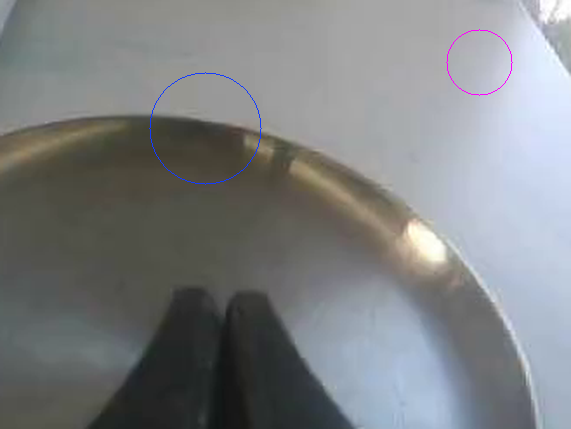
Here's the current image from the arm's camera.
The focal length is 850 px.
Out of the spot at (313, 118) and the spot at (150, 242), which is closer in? The spot at (150, 242).
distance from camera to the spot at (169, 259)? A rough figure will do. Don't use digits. Fourteen inches.
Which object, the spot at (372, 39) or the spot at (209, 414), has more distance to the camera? The spot at (372, 39).
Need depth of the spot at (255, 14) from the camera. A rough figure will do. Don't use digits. Twenty-two inches.
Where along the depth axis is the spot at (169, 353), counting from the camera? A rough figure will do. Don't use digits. Four inches.
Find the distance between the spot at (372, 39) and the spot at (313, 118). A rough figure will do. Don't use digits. Four inches.
